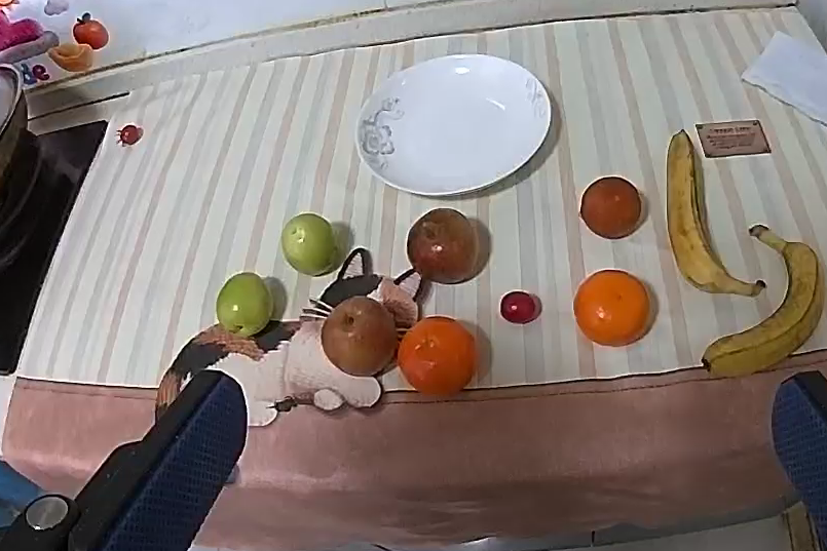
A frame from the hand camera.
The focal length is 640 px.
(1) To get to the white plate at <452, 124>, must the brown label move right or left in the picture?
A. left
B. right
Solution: A
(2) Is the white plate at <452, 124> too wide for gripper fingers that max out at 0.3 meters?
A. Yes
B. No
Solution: B
